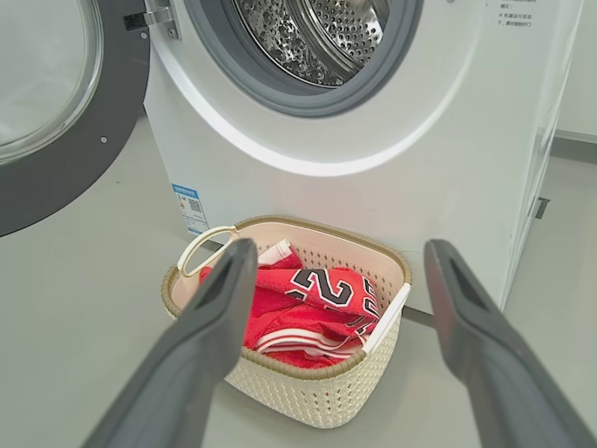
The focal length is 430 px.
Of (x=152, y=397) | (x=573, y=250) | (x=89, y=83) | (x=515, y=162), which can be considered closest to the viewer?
(x=152, y=397)

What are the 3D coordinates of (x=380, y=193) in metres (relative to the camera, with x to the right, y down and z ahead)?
(0.109, -0.041, 0.569)

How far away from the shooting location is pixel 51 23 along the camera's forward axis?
537mm

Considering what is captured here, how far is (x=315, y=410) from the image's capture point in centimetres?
50.9

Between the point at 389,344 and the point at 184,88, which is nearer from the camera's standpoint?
the point at 389,344

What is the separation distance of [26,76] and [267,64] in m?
0.295

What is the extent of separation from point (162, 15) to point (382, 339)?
0.536 meters

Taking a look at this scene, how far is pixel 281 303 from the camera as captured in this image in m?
0.589

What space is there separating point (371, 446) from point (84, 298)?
0.617m

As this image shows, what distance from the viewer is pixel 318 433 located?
0.540 m

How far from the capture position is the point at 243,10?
1.996 ft

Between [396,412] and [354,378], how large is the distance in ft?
0.429

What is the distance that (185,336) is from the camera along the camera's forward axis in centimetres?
8.4

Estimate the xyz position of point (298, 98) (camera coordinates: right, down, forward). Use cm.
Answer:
(0.0, -16.8, 59.0)

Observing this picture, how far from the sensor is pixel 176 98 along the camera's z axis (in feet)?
2.267

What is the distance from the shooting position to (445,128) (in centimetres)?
48.0

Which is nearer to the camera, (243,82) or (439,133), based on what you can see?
(439,133)

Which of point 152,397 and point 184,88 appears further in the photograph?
point 184,88

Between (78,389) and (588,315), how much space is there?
31.49 inches

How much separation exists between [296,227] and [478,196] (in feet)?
0.902

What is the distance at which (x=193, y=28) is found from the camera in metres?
0.625

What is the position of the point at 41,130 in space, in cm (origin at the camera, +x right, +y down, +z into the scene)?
(-31.5, -11.4, 54.7)

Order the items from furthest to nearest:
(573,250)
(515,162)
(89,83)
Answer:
(573,250), (89,83), (515,162)
